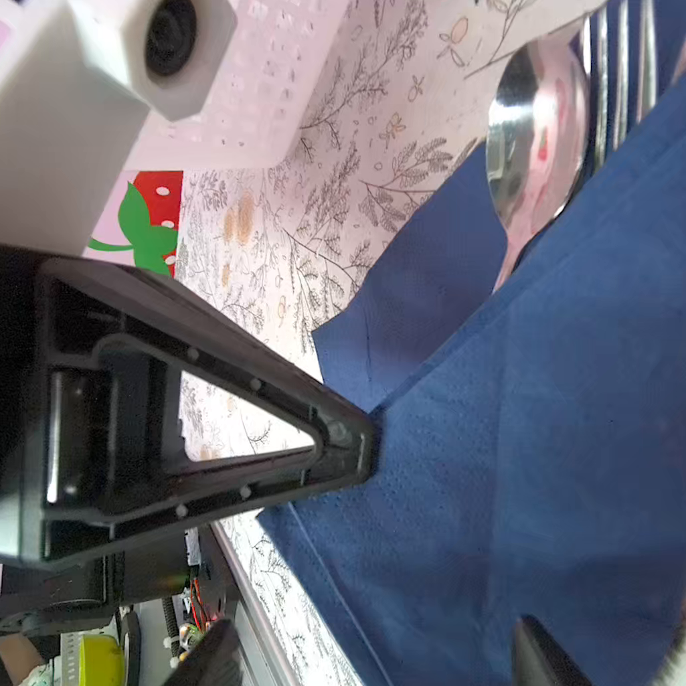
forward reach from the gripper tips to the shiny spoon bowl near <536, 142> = 7.7cm
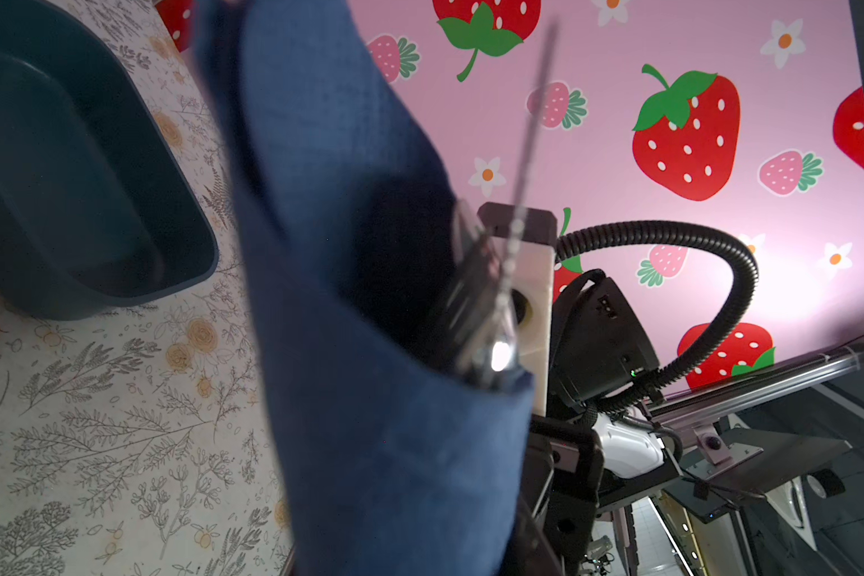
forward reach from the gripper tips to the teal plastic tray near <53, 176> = 28.0cm
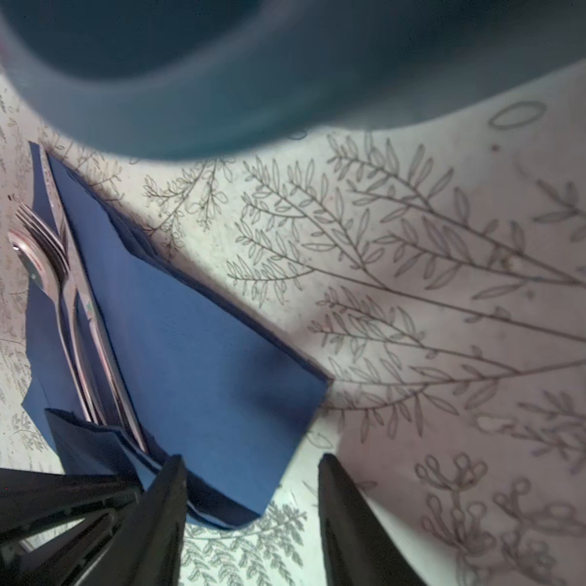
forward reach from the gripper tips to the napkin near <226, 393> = 2.8cm
